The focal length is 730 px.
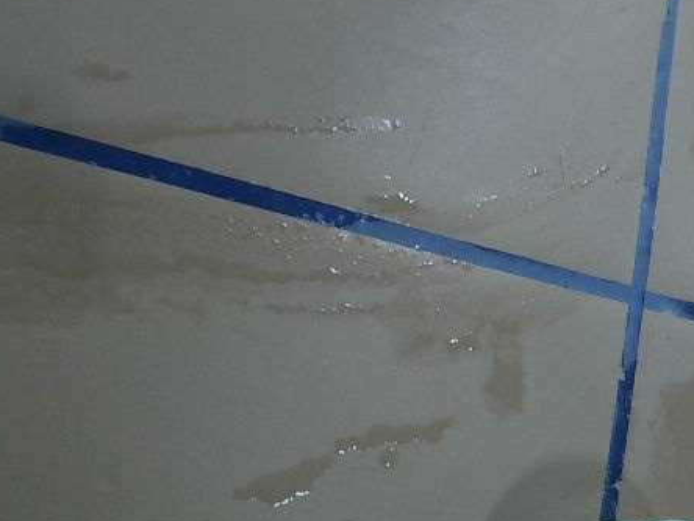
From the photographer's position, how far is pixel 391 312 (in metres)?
0.349

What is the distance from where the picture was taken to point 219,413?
0.314 meters

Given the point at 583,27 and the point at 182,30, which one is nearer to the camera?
the point at 182,30

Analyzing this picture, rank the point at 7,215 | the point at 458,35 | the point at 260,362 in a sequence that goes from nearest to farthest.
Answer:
the point at 7,215 → the point at 260,362 → the point at 458,35

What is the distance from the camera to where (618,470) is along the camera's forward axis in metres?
0.386

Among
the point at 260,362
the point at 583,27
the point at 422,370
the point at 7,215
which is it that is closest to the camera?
the point at 7,215

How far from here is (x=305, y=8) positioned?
13.73 inches

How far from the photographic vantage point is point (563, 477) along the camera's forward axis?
37.4 cm

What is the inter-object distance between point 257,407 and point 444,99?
0.178m

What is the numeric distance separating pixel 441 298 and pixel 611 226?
11.3 cm

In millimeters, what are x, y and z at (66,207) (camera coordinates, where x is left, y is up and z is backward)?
(116, 22, -301)

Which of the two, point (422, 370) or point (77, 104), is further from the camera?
point (422, 370)

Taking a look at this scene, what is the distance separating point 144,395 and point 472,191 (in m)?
0.188

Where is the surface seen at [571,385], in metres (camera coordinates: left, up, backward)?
(-0.118, -0.066, -0.381)

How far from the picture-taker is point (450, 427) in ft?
1.160

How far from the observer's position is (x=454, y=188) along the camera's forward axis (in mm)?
368

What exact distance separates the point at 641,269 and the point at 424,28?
6.95 inches

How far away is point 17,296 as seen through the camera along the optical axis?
29.0 centimetres

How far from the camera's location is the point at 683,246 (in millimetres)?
418

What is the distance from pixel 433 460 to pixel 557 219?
5.62 inches

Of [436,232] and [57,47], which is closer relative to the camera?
[57,47]

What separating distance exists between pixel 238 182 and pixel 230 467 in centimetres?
12.6

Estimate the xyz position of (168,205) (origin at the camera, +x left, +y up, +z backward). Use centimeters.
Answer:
(7.7, 2.4, -31.6)
